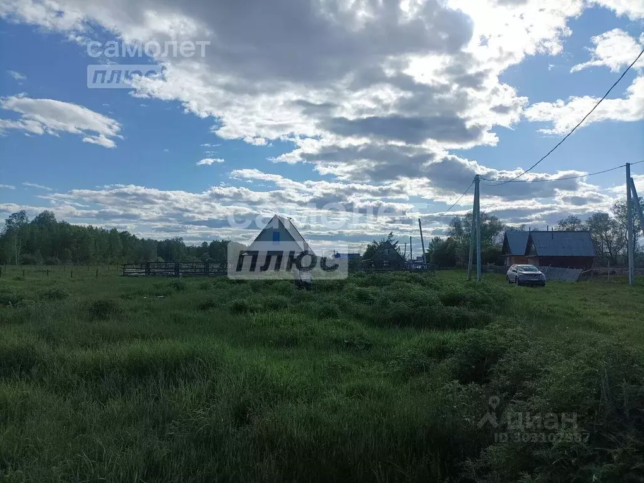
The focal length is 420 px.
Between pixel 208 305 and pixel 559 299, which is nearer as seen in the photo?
pixel 208 305

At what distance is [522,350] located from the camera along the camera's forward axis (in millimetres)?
5771

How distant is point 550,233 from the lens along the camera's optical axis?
158ft

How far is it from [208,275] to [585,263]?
40.7 meters

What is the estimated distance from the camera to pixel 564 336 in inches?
307

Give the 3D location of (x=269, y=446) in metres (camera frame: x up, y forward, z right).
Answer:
(-2.04, 4.17, -0.52)

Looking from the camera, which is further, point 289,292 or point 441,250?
point 441,250

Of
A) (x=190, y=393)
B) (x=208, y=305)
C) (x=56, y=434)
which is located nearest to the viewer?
(x=56, y=434)

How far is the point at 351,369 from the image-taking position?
22.8ft

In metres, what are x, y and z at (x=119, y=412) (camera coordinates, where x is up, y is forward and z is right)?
(-2.03, 4.97, -2.39)

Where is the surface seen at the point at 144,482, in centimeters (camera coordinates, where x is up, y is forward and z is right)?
(-205, 356, -150)

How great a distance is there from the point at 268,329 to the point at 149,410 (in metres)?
4.87

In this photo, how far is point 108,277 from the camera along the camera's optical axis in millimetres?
32955

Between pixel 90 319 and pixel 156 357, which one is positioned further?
pixel 90 319

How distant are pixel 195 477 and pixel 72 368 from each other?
407 centimetres

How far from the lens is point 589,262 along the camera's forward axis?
154ft

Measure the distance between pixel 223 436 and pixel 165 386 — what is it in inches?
73.9

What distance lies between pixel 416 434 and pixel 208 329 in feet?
21.7

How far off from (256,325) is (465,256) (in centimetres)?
5314

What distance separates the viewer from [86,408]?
517 cm

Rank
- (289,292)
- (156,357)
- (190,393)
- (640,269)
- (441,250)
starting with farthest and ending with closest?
(441,250) → (640,269) → (289,292) → (156,357) → (190,393)

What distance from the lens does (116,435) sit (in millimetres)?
4337

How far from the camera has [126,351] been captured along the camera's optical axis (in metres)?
7.04
